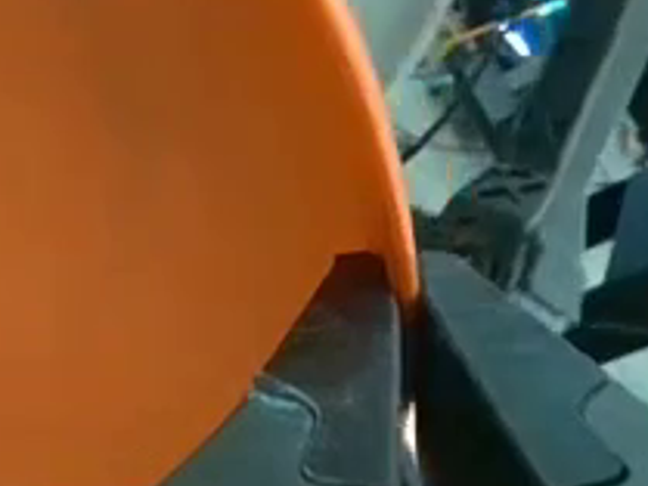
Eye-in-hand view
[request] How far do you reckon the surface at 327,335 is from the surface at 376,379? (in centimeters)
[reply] That's roughly 0.9 centimeters.
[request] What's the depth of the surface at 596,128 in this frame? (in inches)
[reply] It's about 19.8 inches away.
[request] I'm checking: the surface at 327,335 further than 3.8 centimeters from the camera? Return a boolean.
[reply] True
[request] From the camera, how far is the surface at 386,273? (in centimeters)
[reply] Roughly 9.9 centimeters from the viewpoint.
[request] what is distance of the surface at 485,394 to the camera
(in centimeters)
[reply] That's 7.5 centimeters.
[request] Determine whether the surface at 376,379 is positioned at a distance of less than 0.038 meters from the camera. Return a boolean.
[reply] False
